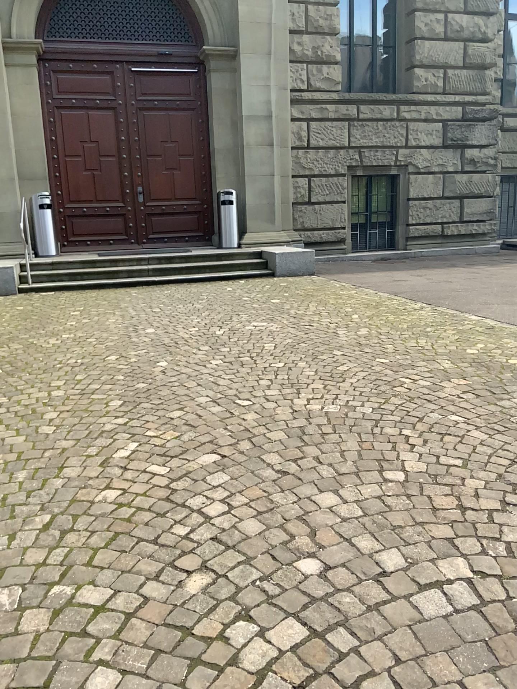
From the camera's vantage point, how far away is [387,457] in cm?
275

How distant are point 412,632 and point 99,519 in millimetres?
1246

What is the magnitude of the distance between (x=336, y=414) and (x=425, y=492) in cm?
98

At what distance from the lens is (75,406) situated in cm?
361

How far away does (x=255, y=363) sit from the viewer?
4.39 m

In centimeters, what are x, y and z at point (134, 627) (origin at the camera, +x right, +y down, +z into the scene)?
(-35, 84, 167)

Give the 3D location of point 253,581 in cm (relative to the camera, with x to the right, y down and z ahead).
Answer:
(-1, 79, 186)

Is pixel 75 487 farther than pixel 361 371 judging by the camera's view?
No

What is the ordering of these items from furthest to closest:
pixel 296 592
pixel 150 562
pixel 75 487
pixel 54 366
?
pixel 54 366, pixel 75 487, pixel 150 562, pixel 296 592

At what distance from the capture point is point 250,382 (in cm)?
394

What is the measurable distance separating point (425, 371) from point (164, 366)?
6.36ft

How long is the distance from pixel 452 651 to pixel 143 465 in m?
1.62

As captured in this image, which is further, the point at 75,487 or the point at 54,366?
the point at 54,366

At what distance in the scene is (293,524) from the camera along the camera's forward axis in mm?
2193

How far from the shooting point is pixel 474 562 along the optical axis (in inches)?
76.1

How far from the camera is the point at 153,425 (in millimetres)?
3242

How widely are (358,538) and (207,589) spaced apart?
23.2 inches

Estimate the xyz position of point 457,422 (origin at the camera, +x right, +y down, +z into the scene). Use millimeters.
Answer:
(1101, 471, 3166)

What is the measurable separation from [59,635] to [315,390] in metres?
2.36

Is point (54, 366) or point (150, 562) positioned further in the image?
point (54, 366)

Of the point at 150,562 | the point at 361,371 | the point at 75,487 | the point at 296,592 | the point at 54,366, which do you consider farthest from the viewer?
the point at 54,366

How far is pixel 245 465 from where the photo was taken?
2715mm

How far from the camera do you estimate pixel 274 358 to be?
4.52 m
